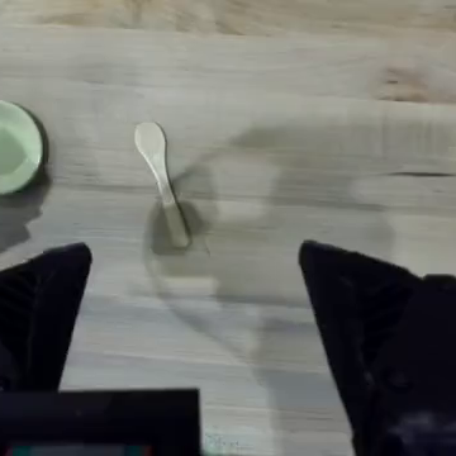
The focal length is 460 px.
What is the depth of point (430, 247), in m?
0.392
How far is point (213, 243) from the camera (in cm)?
40.1
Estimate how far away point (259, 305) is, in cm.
40.5
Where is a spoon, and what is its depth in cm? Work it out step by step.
Location: (150, 137)
Edges: (144, 123), (185, 246)
Span in the image = sqrt((185 - 144)**2 + (246 - 123)**2) = 130 px
True span ~ 11.0 cm
Depth = focal length * true span / span in the image = 460 * 11.0 / 130 = 38.9 cm
